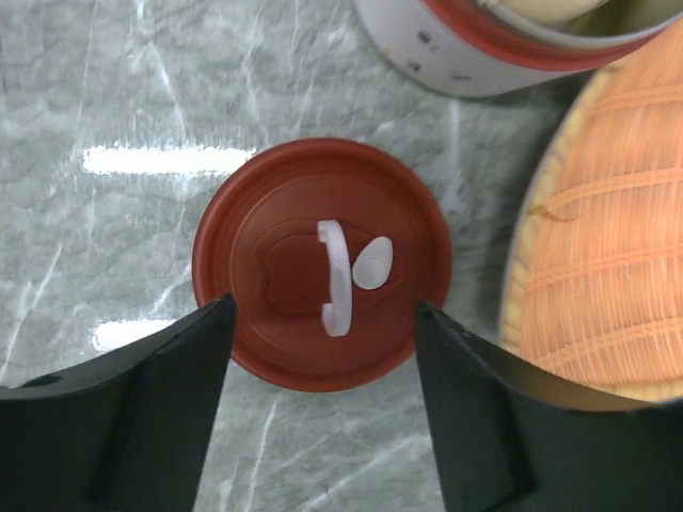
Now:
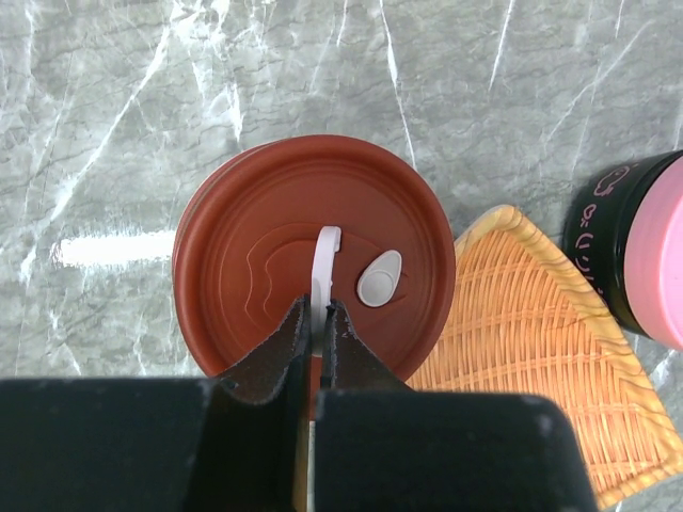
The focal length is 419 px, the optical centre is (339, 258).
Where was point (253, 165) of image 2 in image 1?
moved
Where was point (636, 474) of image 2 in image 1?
out of view
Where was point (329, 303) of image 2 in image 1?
moved
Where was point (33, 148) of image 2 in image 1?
out of view
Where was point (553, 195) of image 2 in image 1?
out of view
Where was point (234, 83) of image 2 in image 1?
out of view
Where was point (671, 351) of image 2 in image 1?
out of view
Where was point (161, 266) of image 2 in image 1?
out of view
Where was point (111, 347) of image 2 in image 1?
[213, 57]
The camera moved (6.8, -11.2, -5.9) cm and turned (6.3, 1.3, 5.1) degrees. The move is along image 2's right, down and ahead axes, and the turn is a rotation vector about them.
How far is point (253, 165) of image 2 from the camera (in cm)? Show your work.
In image 1: it moved, so can't triangulate
Estimated depth ≈ 14.6 cm
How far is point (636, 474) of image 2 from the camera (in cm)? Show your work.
In image 1: out of view, so can't triangulate
Estimated depth ≈ 27.1 cm
